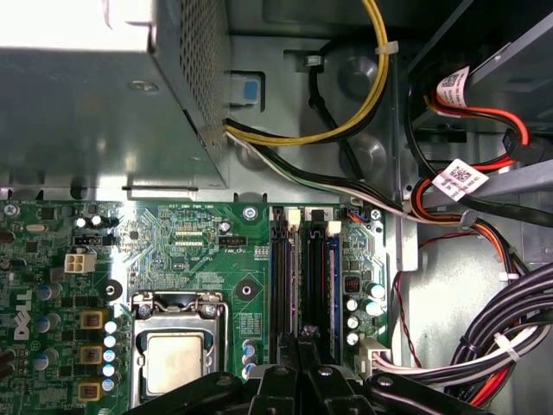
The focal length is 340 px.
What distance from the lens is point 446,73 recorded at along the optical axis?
5.98 inches

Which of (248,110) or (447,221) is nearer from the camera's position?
(447,221)

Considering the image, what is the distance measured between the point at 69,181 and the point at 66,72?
13.6cm

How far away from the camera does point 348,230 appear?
0.199 metres

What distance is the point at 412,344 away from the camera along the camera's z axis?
8.10 inches

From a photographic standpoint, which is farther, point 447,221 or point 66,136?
point 447,221

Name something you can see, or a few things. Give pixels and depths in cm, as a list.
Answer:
- green motherboard [191, 243]: 19.4 cm
- silver processor socket [177, 359]: 18.2 cm
- grey power-supply box [96, 103]: 7.8 cm

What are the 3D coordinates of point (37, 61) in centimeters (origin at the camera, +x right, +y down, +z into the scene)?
(-4.2, -2.6, 5.9)

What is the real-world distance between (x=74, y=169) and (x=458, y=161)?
0.158 metres

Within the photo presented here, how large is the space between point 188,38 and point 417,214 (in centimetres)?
14.5

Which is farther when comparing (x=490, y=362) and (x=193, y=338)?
(x=193, y=338)

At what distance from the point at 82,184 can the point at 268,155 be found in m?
0.106

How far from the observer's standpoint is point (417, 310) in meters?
0.212

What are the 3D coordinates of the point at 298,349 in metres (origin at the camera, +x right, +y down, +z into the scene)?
(0.009, 0.051, 0.126)

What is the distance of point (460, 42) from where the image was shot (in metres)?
0.158

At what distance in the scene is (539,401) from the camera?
21.5 centimetres

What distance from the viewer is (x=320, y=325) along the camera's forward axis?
182 millimetres

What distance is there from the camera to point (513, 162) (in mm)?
135
